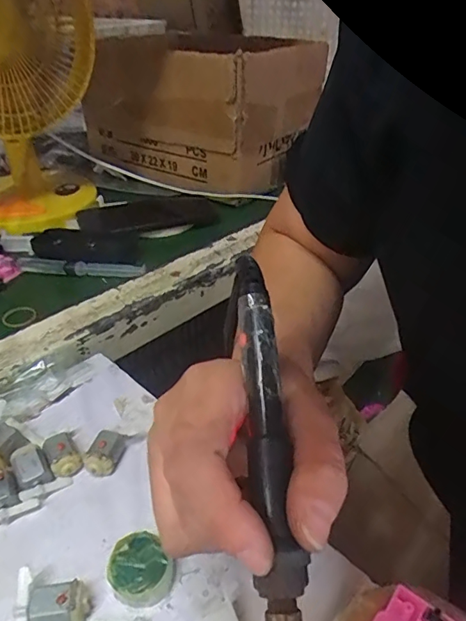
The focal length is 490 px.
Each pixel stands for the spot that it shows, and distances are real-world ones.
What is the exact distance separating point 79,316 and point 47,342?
0.041m

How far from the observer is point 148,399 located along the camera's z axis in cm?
36.8

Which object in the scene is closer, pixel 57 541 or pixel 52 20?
pixel 57 541

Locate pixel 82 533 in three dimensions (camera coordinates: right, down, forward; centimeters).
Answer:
(-8.8, 13.0, 28.5)

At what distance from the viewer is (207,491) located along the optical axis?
163mm

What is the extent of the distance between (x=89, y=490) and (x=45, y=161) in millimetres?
573

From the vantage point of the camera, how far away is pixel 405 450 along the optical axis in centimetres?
39.3

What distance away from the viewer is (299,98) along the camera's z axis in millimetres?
696

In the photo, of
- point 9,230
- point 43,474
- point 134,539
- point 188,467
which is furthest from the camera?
point 9,230

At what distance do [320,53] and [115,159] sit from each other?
34.0cm

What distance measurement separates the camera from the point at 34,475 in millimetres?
301

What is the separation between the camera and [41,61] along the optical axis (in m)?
0.561

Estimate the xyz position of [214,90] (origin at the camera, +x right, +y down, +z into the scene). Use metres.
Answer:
(-0.027, -0.311, 0.690)

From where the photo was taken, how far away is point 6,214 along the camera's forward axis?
59.9 cm

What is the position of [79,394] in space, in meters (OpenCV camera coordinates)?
(-0.119, 0.065, 0.378)

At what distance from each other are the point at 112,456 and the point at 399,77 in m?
0.336

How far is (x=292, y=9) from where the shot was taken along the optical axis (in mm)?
1146

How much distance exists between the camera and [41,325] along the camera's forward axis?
1.392ft

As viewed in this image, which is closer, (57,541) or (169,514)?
(169,514)

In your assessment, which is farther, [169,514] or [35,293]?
[35,293]

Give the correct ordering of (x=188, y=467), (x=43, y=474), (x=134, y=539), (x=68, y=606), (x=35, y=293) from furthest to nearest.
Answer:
(x=35, y=293) > (x=43, y=474) > (x=134, y=539) > (x=68, y=606) > (x=188, y=467)

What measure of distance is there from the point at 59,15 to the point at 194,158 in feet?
0.756

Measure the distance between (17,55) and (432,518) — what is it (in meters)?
0.622
